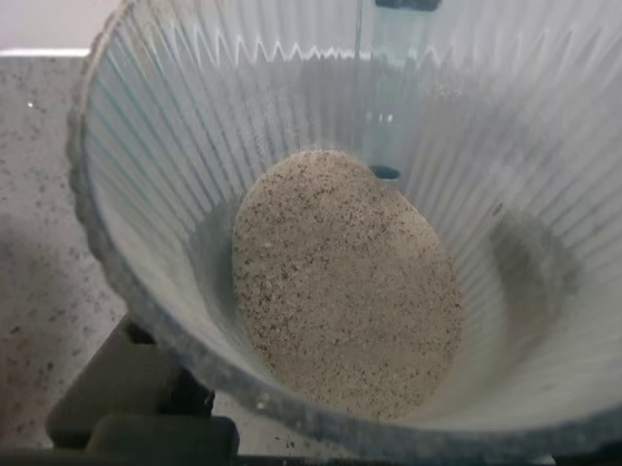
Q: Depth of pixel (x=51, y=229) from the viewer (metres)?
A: 0.219 m.
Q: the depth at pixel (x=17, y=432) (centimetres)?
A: 17.7 cm.
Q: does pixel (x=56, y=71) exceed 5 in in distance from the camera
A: Yes.
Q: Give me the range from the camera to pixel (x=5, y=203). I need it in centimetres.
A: 22.4 cm.
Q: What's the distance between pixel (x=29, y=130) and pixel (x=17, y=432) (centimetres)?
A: 16.2 cm.
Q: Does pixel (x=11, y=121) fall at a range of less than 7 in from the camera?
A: No.
